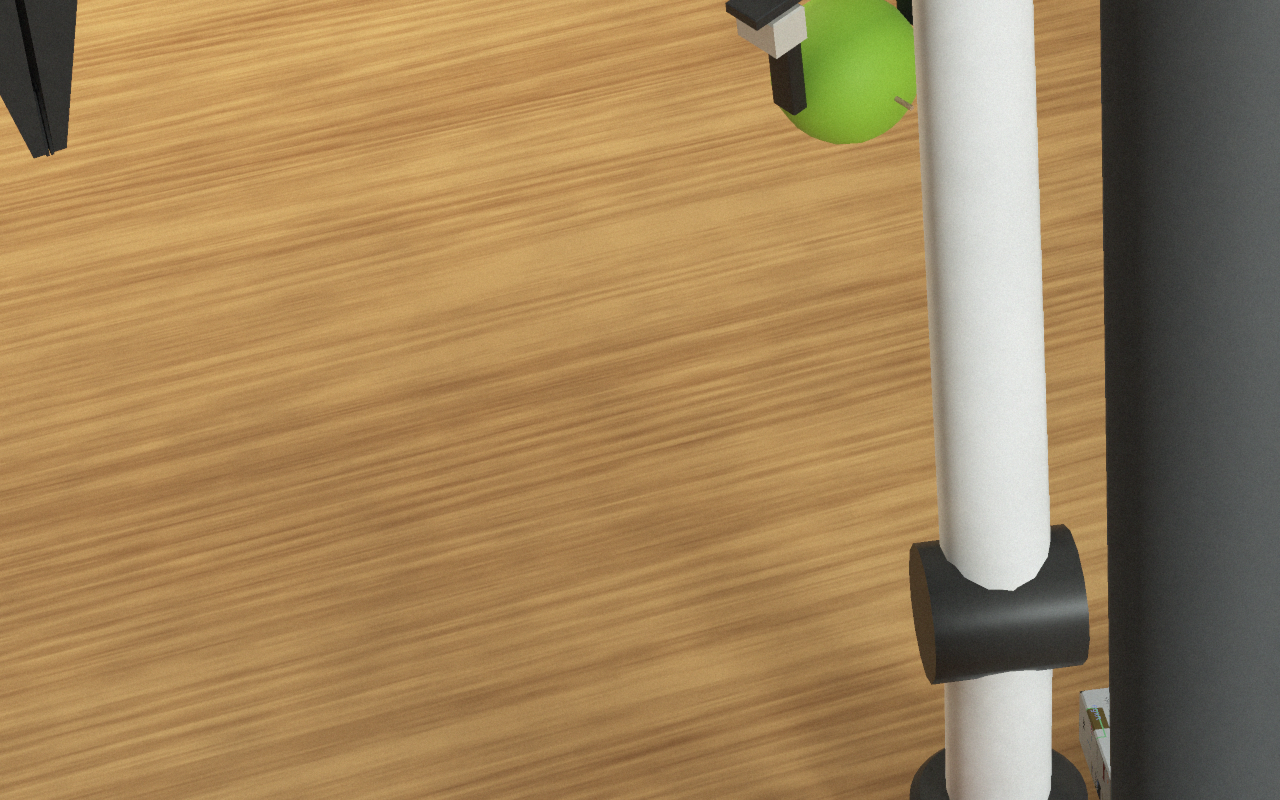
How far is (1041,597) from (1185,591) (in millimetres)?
303

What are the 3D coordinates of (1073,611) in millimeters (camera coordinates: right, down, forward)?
(164, 80, 1141)

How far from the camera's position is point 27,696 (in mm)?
1367

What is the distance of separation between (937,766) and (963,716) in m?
0.061

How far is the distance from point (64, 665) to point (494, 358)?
0.298 meters

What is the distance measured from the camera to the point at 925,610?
115.5 centimetres

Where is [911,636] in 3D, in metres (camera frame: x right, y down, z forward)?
(0.122, 0.107, 1.357)

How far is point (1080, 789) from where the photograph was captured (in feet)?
3.999

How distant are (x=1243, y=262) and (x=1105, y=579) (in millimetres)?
620

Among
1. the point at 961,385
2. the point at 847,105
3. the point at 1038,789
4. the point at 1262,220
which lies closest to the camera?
the point at 1262,220

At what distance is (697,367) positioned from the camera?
1.544 m

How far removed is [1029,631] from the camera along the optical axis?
1.142 metres

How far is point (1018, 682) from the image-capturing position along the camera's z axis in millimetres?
1164

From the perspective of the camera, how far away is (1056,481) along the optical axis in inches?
56.84

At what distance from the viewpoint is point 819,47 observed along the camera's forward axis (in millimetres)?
1357

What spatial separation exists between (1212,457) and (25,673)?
0.726 metres

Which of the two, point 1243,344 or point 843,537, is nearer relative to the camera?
point 1243,344

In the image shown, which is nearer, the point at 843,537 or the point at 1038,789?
the point at 1038,789

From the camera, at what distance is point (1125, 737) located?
889 mm

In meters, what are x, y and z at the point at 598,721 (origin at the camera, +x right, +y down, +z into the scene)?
(-0.018, 0.141, 1.325)

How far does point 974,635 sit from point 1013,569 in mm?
29

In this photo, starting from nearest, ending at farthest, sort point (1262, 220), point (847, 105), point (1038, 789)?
point (1262, 220), point (1038, 789), point (847, 105)
